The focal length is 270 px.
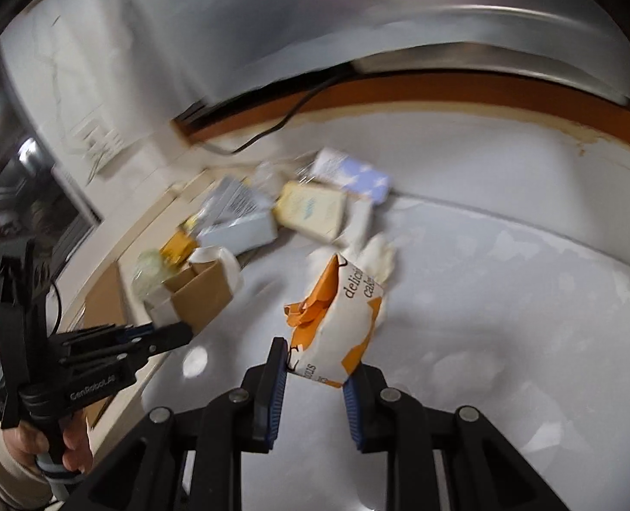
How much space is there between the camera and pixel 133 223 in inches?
25.65

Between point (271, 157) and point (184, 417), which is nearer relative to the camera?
point (184, 417)

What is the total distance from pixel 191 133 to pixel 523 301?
2.210 feet

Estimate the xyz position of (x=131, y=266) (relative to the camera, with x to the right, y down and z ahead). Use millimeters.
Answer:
(-444, 18, 527)

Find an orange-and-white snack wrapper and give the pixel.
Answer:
[341, 324]

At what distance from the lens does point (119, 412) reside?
230mm

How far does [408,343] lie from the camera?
18.3 centimetres

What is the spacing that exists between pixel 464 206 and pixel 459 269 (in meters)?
0.086

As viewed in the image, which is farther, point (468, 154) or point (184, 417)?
point (468, 154)

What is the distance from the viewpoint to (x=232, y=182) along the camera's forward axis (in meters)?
0.343

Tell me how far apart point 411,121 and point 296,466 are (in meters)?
0.311

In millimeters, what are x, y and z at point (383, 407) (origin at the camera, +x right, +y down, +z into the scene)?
(21, 47, 70)

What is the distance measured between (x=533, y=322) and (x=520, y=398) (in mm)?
60

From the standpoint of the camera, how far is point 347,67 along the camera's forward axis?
0.734ft

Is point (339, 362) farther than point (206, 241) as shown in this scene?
No

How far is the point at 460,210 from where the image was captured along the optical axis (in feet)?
0.824

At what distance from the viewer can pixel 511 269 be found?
0.183 metres

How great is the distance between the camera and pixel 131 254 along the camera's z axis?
58.5cm
